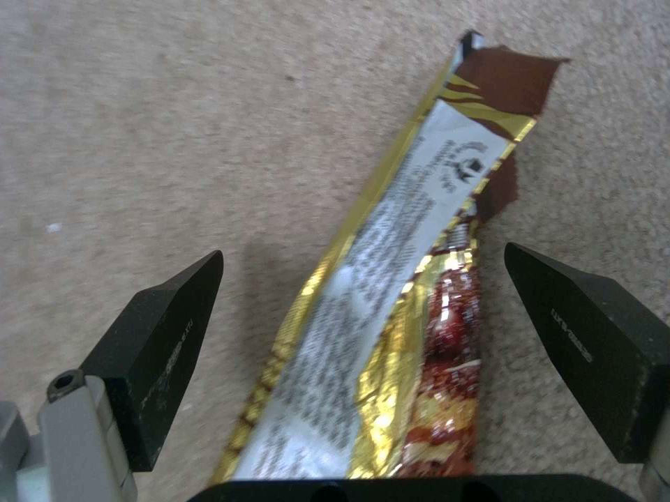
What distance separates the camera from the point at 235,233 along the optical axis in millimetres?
147

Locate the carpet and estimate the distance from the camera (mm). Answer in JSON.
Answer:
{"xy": [140, 126], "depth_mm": 159}

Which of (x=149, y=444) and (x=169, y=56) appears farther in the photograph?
(x=169, y=56)

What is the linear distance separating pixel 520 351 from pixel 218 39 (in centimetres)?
16.6

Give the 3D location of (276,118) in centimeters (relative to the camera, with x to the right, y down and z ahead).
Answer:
(-2.7, -4.4, 15.3)

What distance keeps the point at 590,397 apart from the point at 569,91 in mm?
101

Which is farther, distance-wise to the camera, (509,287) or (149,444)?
(509,287)

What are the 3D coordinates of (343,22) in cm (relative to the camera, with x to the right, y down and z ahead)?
(0.3, -7.8, 15.5)

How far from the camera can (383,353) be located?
0.395ft

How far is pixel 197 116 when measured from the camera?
15.7 cm

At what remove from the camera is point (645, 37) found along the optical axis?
0.142 metres

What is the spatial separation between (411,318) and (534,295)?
0.127 ft

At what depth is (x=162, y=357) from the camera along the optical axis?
8.5 centimetres

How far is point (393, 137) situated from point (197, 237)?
92 mm

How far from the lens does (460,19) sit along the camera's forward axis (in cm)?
15.1

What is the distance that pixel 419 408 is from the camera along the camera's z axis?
0.118 m

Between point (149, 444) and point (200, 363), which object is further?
point (200, 363)

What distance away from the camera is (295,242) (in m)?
0.143
